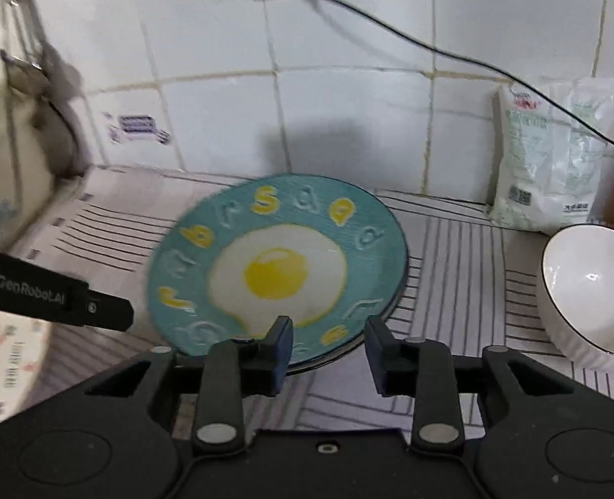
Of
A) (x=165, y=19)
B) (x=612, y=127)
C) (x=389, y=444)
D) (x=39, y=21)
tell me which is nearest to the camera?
(x=389, y=444)

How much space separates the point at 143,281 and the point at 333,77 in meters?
0.26

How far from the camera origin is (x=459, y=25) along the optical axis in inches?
9.87

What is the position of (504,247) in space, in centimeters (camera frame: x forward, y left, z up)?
(30.0, -17.5, 0.0)

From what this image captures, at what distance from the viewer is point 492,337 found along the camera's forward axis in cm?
23.9

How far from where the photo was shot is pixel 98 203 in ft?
1.42

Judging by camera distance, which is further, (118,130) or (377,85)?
(118,130)

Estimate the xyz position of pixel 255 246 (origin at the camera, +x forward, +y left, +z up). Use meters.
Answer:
(0.315, 0.044, 0.002)

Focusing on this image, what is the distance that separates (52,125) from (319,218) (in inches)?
18.04

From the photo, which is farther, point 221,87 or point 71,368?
point 221,87

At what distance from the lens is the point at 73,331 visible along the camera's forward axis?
28.8cm

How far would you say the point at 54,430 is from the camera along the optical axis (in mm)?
51

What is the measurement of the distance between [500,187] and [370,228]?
130 mm

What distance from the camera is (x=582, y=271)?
227mm

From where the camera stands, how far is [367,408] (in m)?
0.22

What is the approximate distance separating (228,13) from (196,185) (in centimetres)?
19.8

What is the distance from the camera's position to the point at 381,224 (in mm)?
288

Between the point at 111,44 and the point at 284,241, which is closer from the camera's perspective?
the point at 284,241

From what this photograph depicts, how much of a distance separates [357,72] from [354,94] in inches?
0.89

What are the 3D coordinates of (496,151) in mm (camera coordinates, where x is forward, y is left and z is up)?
(318, -181, 93)

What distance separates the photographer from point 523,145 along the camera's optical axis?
0.848 ft

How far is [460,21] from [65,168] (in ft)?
1.93

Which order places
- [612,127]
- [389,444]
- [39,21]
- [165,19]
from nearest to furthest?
[389,444] → [612,127] → [165,19] → [39,21]
